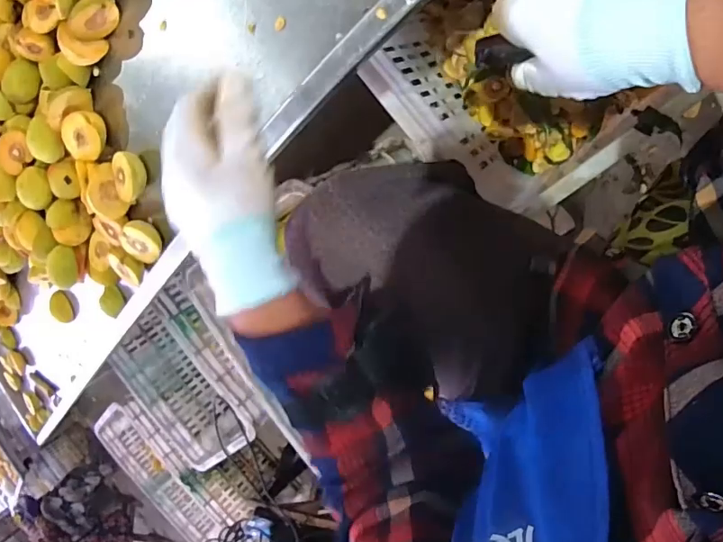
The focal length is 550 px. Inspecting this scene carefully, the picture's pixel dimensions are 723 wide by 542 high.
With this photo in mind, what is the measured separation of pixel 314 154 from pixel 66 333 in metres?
0.629

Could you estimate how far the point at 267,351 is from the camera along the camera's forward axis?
35.1 centimetres

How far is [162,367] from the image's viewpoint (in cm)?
126.0

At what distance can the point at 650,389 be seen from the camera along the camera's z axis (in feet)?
0.689

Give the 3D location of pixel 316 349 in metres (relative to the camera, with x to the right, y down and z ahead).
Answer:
(-0.029, 0.050, 0.346)

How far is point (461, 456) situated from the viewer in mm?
348

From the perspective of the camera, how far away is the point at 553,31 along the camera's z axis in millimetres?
244

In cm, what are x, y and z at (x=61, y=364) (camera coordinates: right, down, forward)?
(-66.2, 21.9, 107.7)

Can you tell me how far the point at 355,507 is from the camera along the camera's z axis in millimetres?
342

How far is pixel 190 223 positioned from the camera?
341mm

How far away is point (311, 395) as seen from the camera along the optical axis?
356 millimetres

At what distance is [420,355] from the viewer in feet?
1.289

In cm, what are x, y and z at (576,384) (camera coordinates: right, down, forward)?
(9.9, 5.6, 24.3)
